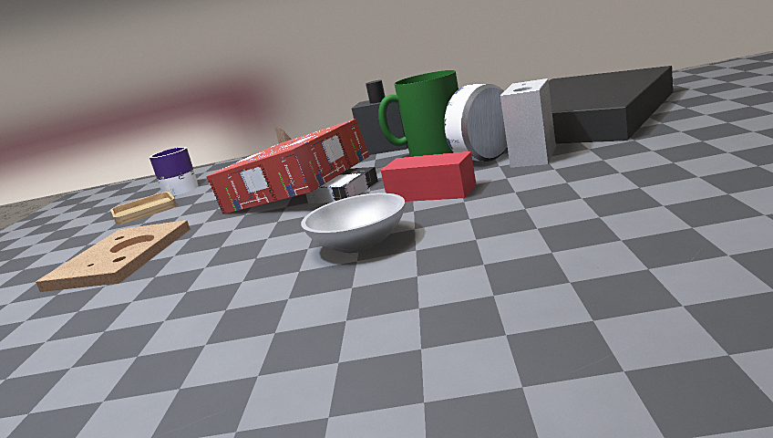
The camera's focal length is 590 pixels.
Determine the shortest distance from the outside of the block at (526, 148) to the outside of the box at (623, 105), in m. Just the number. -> 0.015
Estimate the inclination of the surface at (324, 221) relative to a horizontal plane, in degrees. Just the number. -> 56
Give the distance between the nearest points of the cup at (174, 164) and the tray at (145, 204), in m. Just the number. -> 0.012
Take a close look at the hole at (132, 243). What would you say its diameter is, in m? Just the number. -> 0.045
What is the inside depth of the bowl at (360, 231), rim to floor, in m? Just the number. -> 0.022
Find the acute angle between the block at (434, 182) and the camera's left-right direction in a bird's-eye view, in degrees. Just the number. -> 24
